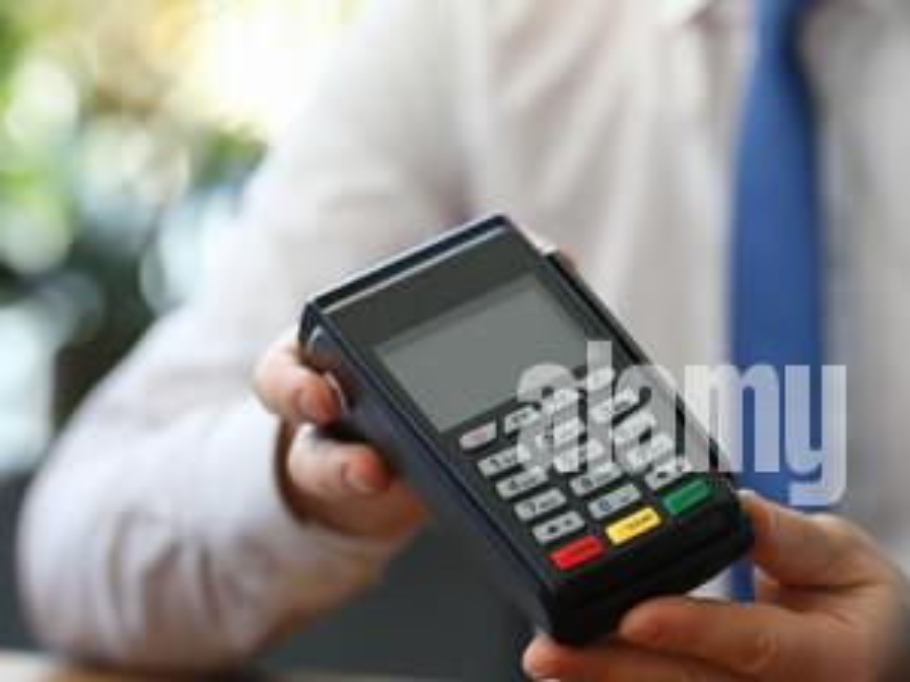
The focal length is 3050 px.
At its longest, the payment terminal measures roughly 14.9 centimeters.
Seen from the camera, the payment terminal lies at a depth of 99.4 centimeters.
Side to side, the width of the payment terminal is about 8.8 centimeters.
